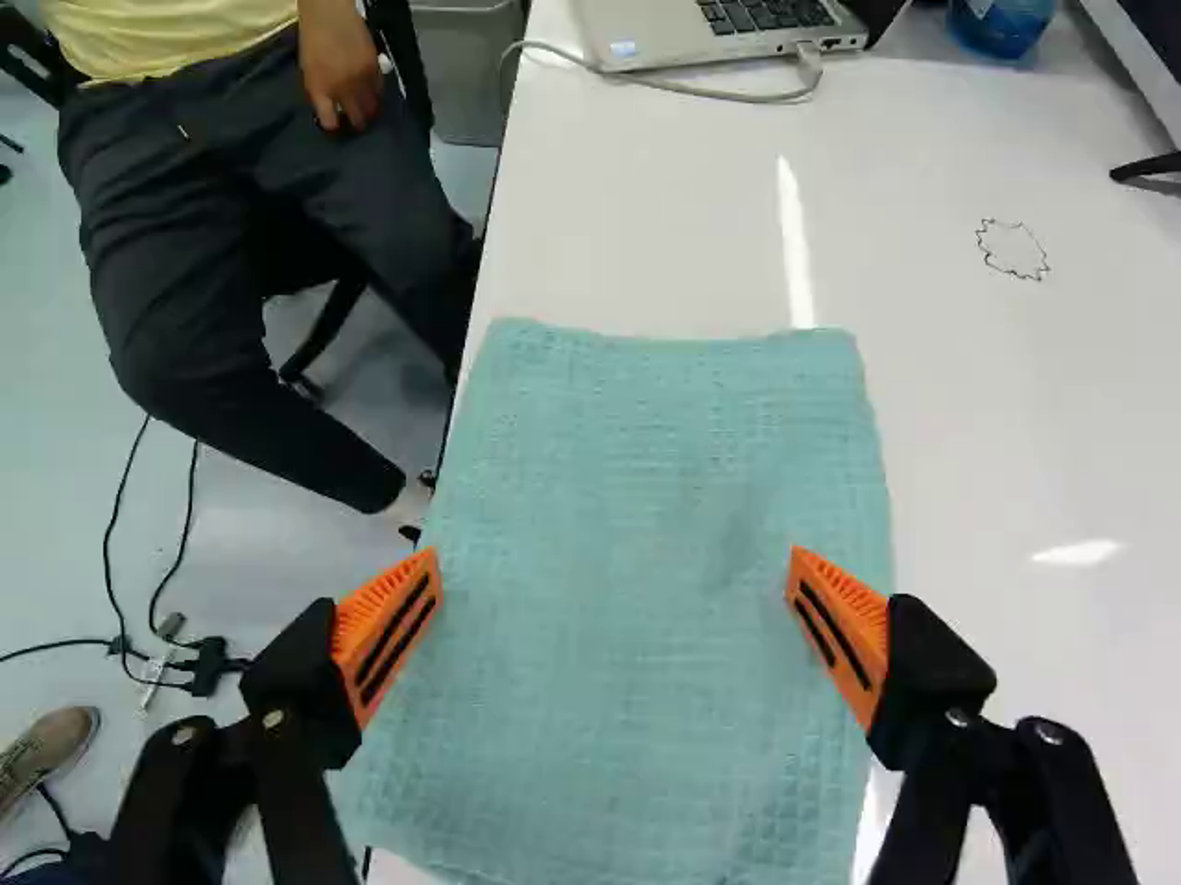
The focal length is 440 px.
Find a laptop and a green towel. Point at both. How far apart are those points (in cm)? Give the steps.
Laptop: pixel (633, 35), depth ≈ 33.6 cm
Green towel: pixel (613, 710), depth ≈ 16.9 cm
Gap across the image ≈ 42.9 cm
Depth gap = 33.6 - 16.9 = 16.7 cm
Distance = √(gap across the image² + depth gap²) = √(42.9² + 16.7²) = 46.0 cm
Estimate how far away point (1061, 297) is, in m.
0.264
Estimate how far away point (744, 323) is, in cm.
25.1
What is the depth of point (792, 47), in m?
0.336
